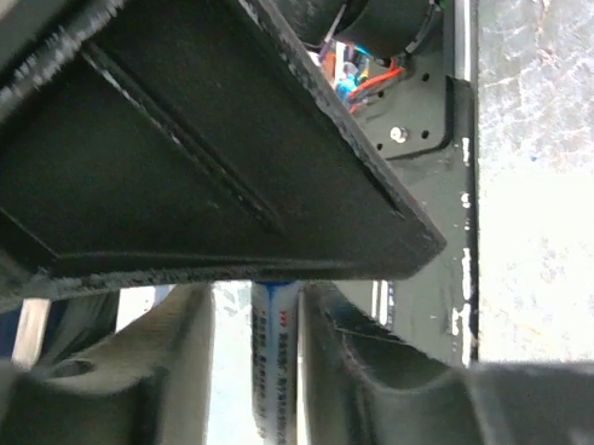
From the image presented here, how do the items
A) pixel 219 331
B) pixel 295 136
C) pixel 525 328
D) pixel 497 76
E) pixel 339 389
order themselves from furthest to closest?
pixel 219 331, pixel 497 76, pixel 525 328, pixel 295 136, pixel 339 389

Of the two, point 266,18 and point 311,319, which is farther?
point 311,319

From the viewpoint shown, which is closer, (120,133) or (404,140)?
(120,133)

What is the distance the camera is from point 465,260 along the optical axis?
0.321 metres

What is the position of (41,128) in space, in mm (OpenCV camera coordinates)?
(-41, -15, 81)

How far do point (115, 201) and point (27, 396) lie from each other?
59 millimetres

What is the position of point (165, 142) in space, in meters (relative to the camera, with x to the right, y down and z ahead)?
(-0.022, -0.014, 0.087)

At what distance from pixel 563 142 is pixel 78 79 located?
0.886ft

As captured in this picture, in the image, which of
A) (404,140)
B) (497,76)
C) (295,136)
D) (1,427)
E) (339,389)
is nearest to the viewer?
(1,427)

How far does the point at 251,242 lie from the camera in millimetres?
100

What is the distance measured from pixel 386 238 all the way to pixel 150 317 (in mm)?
49

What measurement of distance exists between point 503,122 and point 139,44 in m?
0.278

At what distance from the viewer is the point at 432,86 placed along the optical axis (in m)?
0.347

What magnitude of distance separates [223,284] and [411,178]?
25.2 cm

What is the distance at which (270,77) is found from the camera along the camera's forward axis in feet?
0.283

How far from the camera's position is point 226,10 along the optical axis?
79 millimetres

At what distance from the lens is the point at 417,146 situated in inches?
13.83

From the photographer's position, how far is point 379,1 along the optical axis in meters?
0.325

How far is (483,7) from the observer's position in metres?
0.334

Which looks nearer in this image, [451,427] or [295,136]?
[451,427]

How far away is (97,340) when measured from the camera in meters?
0.873

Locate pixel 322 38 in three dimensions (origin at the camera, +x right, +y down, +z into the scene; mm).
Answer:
(15, -111, 312)

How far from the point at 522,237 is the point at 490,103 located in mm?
85
